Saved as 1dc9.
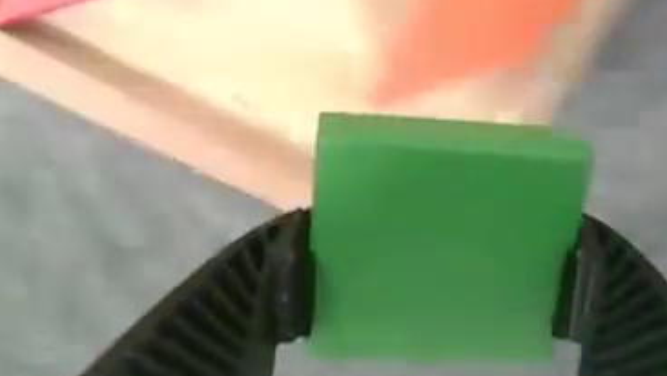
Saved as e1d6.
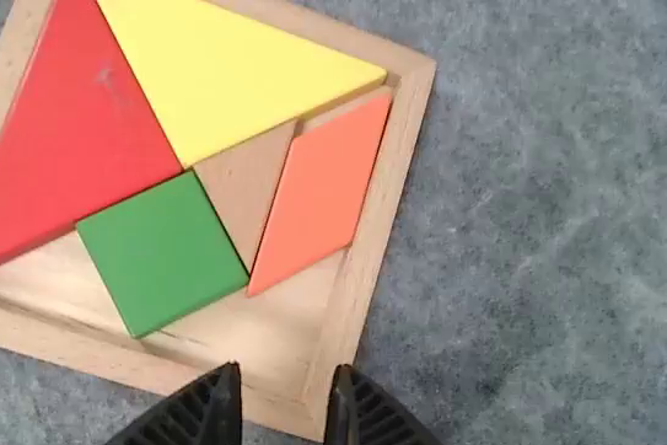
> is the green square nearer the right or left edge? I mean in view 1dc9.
right
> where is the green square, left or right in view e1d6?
left
